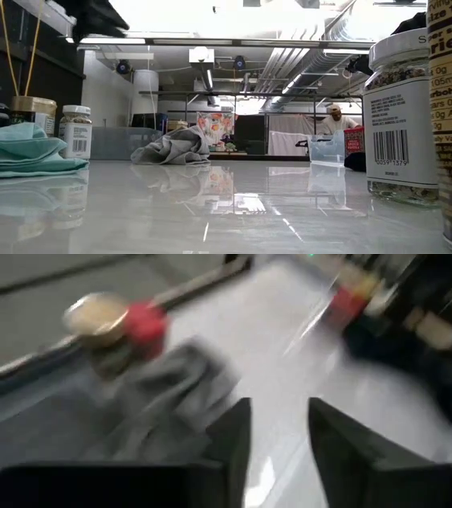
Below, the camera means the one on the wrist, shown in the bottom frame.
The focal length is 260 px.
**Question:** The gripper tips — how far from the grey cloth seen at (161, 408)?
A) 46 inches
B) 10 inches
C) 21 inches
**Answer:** B)

